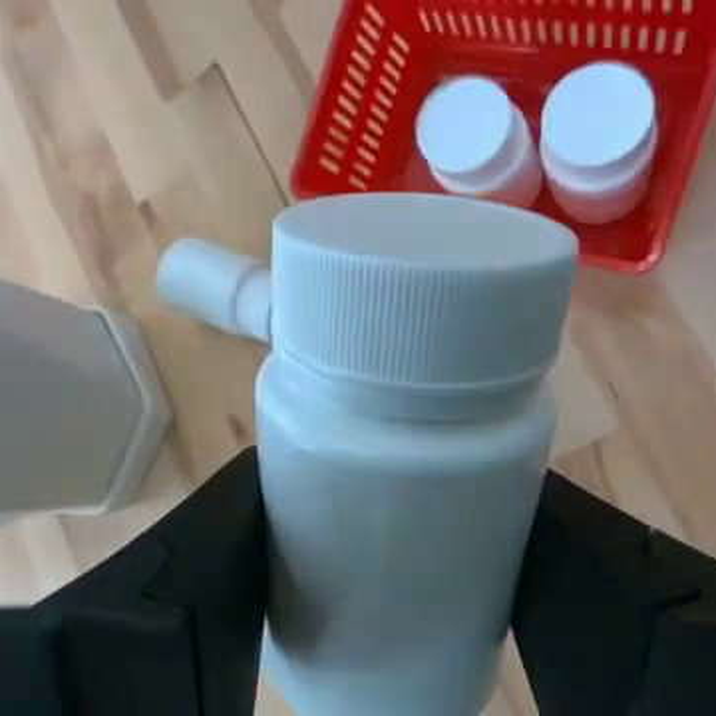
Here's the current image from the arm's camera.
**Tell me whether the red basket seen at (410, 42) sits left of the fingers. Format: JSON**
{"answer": false}

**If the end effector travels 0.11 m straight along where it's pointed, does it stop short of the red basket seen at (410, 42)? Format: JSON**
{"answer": true}

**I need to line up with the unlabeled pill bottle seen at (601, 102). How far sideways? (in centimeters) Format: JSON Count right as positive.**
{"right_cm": 8.4}

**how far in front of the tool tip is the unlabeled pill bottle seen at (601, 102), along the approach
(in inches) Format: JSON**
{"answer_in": 5.4}

